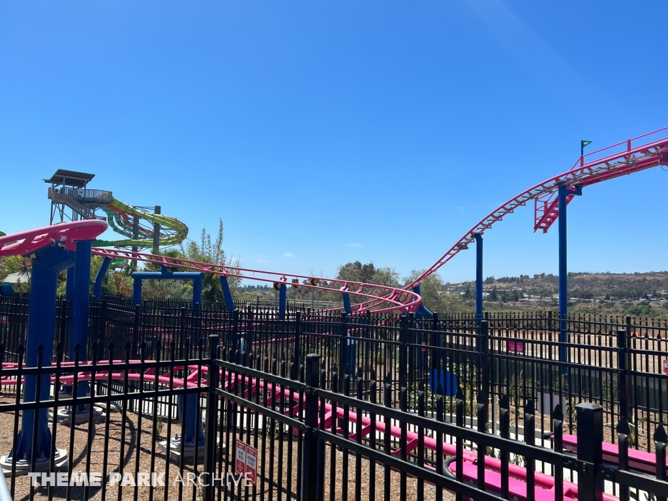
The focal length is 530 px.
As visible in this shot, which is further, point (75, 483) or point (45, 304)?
point (45, 304)

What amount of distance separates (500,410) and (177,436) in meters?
6.08

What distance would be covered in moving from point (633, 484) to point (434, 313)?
8.19 metres

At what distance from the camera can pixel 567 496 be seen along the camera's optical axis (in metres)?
3.76

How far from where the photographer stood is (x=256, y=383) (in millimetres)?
3875

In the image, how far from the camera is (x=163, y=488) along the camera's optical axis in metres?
5.81

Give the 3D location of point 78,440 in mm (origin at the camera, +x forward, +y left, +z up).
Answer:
(7500, 3636, -2707)

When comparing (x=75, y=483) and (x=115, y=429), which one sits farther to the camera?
(x=115, y=429)

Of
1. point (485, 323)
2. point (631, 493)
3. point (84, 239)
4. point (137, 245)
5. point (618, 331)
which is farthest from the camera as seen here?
point (137, 245)

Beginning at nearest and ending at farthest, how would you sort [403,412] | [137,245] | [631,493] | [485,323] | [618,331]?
[403,412] → [631,493] → [618,331] → [485,323] → [137,245]

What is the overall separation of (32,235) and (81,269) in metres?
1.88

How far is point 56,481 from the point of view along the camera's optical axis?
6039 millimetres

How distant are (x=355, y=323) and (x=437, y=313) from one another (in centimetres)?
184

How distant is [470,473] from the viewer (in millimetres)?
4320

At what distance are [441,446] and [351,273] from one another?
51.8 meters

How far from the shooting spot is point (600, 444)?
78.7 inches

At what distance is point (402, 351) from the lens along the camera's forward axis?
703 centimetres

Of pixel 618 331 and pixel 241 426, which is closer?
pixel 241 426

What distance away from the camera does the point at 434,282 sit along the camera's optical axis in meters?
43.8

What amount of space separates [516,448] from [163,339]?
7.58m

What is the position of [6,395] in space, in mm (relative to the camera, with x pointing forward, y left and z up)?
(10008, 6215, -2757)

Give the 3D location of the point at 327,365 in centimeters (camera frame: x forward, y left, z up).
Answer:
(896, 12, -196)

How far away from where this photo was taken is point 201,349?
13.7ft
